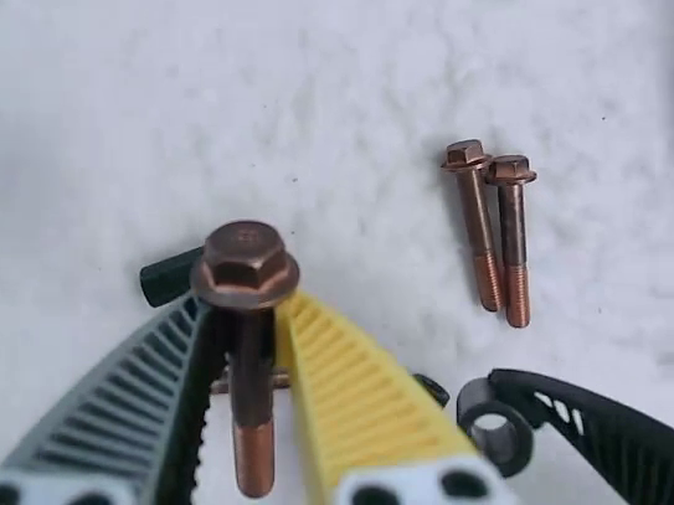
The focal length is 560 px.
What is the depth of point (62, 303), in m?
0.25
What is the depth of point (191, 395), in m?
0.10
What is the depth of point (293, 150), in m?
0.23
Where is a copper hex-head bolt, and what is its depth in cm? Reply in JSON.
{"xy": [510, 173], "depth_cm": 22.0}
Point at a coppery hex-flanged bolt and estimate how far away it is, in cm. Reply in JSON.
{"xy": [467, 158], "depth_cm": 22.2}
